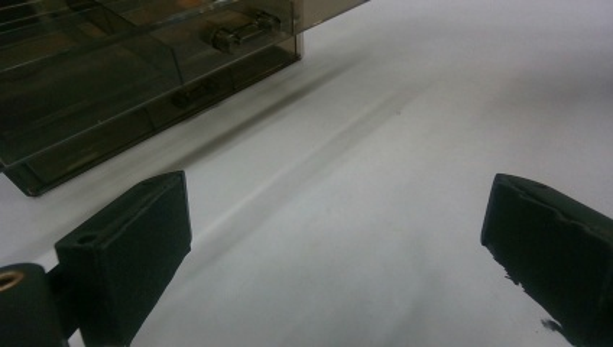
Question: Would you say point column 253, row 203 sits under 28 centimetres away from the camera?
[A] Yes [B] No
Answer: [A] Yes

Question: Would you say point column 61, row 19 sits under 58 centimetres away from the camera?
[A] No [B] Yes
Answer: [B] Yes

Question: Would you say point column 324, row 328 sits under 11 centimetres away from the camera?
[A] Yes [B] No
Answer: [B] No

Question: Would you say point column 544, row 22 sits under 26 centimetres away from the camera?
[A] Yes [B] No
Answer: [B] No

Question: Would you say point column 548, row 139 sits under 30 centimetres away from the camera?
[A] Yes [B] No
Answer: [A] Yes

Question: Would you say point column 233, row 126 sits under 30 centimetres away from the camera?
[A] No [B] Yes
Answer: [B] Yes

